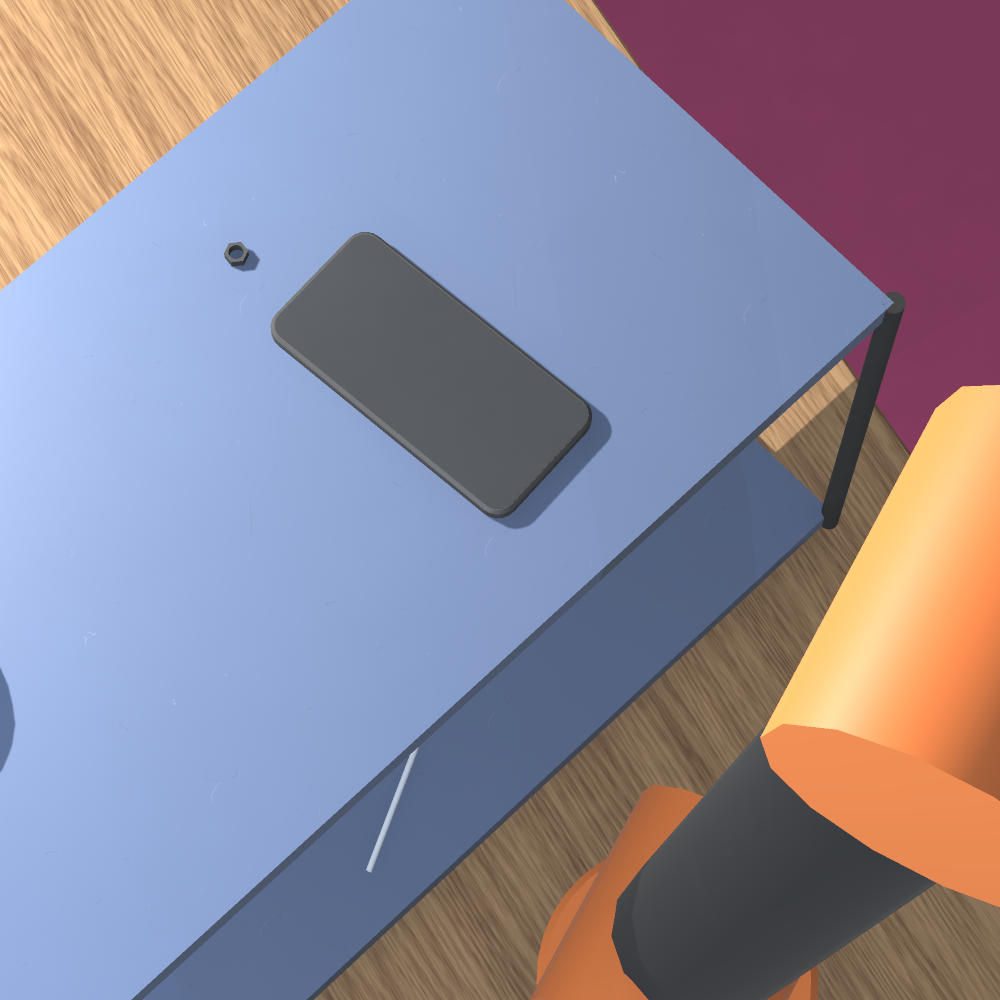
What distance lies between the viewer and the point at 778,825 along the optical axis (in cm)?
104.3

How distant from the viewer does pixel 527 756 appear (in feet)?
5.187

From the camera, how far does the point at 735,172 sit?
138.9 centimetres

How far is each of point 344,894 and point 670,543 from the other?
0.258 m

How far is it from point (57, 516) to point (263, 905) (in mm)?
309

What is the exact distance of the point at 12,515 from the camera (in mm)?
1332

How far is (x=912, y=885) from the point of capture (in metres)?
1.033

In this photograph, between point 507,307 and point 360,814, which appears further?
point 360,814

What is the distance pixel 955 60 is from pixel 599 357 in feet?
4.115

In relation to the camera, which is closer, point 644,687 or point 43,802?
point 43,802

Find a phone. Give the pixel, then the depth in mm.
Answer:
[431, 374], 1346 mm

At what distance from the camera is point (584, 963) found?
1.411 m

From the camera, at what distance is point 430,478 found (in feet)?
4.388

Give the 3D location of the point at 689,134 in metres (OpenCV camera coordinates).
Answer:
(0.088, -0.169, 1.396)

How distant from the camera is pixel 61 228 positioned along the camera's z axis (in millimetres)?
1702

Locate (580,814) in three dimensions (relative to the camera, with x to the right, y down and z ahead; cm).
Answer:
(4.2, 16.6, 158.5)

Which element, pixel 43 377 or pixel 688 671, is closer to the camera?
pixel 43 377

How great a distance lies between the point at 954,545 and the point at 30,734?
56.3cm
